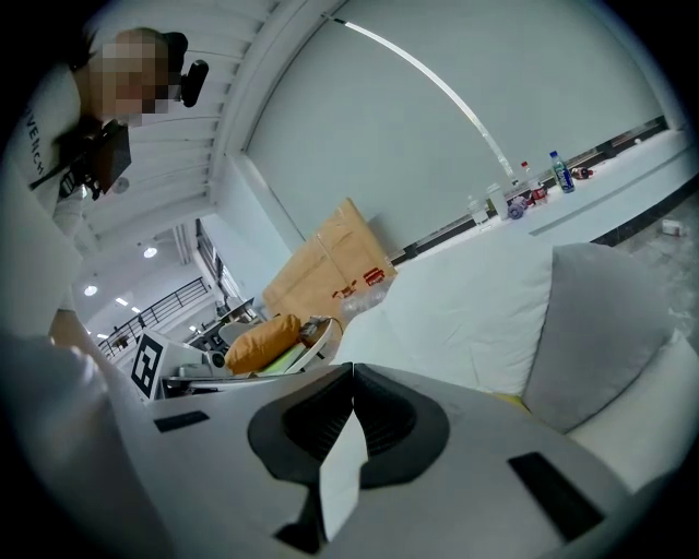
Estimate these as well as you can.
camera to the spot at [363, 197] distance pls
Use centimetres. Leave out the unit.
122.2
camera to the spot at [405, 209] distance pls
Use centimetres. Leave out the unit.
110.5
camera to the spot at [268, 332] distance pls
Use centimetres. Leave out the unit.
64.1
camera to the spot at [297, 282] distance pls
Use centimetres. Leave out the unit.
172.6
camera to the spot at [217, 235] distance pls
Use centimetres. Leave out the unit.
263.0
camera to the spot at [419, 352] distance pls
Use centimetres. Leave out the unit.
41.4
